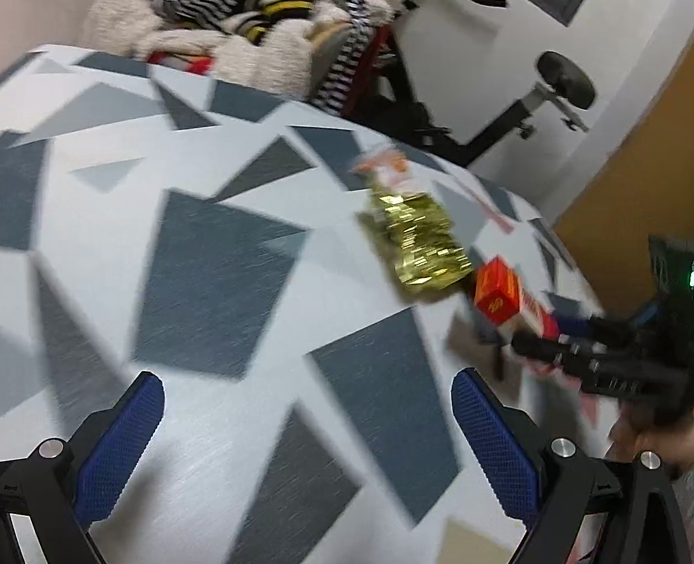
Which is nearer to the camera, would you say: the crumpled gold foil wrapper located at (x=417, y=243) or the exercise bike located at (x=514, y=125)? The crumpled gold foil wrapper.
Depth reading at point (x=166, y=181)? The depth is 25.0 centimeters.
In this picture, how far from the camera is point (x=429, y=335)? Its depth is about 27.8 centimeters.
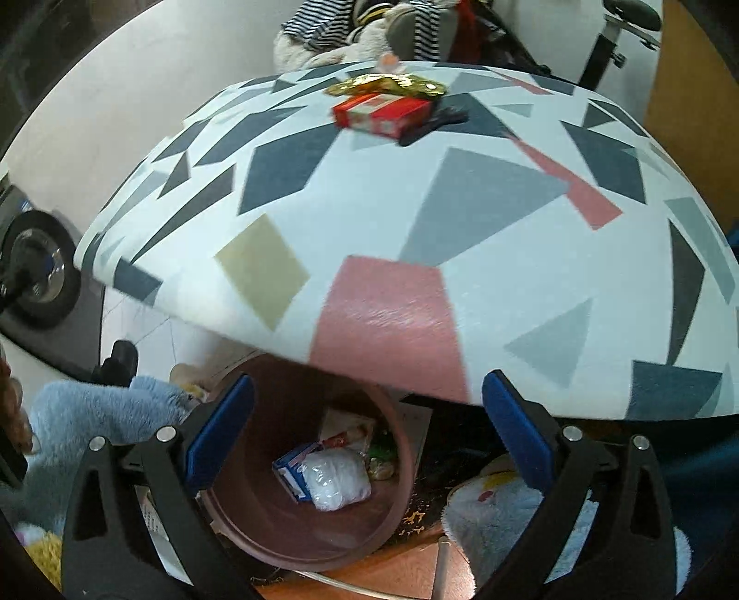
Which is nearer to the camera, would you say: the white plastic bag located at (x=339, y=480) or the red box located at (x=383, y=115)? The red box.
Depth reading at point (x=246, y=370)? The depth is 30.8 centimeters.
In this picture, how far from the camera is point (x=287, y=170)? Its depth is about 23.3 centimeters.
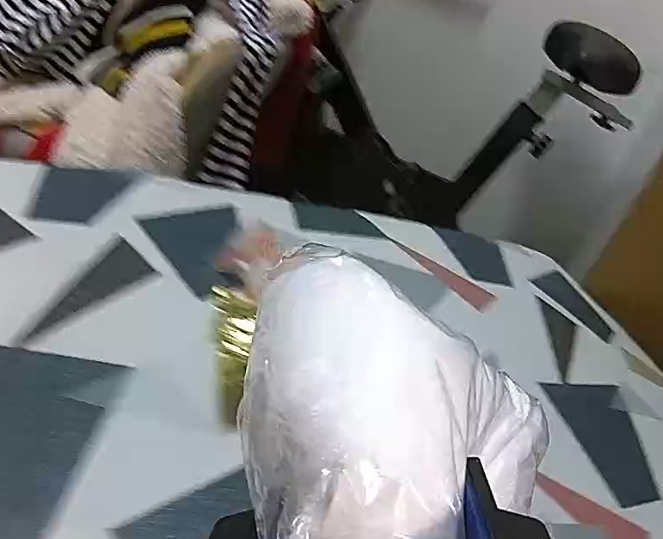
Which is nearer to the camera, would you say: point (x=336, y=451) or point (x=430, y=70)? Point (x=336, y=451).
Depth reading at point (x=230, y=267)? The depth is 41.1 centimeters.
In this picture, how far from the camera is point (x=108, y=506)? Its depth is about 22.8 centimeters.
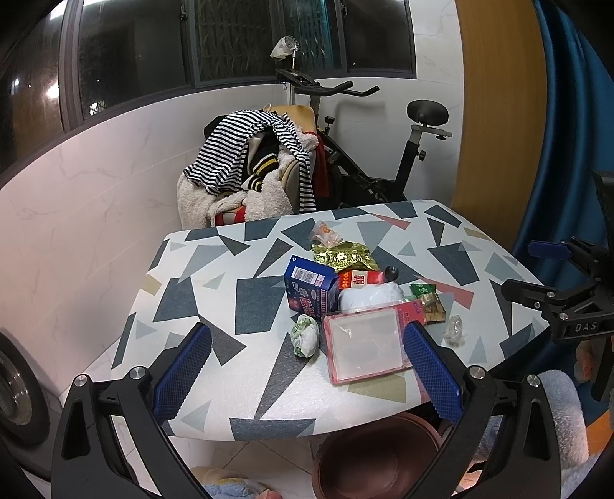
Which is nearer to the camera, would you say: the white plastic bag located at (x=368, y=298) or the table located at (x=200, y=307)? The white plastic bag.
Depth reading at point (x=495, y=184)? The depth is 56.9 centimeters.
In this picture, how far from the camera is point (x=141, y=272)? Its depth is about 100.2 centimeters.
